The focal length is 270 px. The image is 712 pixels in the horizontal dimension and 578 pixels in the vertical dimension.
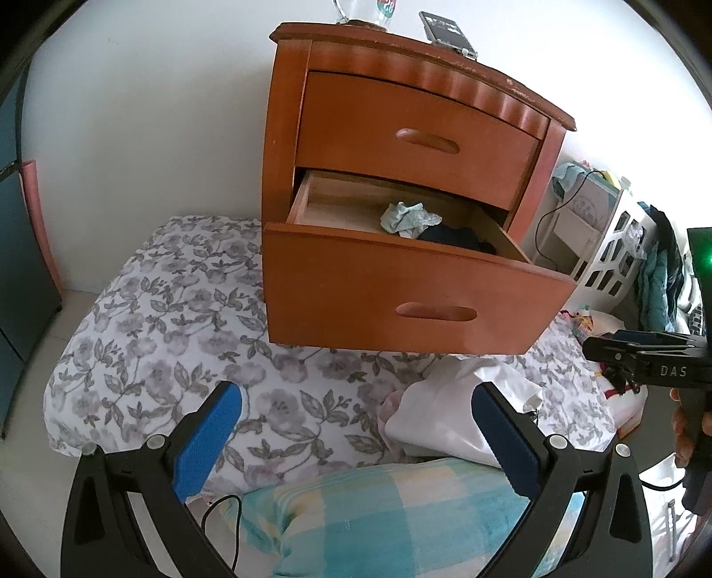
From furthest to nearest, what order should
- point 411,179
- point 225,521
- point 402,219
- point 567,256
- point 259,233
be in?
point 567,256 > point 259,233 > point 402,219 > point 411,179 > point 225,521

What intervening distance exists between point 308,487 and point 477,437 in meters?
0.187

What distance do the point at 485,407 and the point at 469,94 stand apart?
15.98 inches

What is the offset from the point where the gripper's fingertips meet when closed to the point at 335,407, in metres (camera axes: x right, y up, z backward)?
(-0.029, -0.119, -0.262)

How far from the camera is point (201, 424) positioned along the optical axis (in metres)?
0.074

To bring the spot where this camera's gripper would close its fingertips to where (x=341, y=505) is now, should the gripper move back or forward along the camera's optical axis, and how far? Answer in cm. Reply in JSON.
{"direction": "forward", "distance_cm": 6.1}

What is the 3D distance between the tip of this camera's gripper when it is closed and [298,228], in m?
0.145

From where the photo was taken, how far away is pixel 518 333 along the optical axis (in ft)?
1.083

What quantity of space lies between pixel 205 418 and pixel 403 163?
40.0cm

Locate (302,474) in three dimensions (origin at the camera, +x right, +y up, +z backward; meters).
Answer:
(-0.069, -0.223, -0.306)

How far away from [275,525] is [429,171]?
527 mm

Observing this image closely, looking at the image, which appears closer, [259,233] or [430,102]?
[430,102]

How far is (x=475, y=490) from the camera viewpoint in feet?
0.645

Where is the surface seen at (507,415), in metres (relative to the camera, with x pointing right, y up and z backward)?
(0.054, -0.038, -0.080)

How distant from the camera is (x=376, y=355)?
47.7 centimetres

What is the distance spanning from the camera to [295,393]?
39.5 centimetres

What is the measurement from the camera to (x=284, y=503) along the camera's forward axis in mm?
226

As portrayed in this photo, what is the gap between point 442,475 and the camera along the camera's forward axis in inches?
8.70

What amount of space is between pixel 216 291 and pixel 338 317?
1.180 ft

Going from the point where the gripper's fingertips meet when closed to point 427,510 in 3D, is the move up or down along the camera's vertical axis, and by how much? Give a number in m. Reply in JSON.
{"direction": "down", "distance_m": 0.139}

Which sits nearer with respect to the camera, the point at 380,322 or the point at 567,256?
the point at 380,322

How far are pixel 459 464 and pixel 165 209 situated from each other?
1032mm

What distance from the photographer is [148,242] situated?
0.606 meters

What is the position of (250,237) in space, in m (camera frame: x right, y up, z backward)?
(-0.284, 0.184, -0.685)

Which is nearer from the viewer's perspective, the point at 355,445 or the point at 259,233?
the point at 355,445

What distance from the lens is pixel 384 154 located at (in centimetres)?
35.3

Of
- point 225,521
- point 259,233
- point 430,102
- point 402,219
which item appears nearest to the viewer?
point 225,521
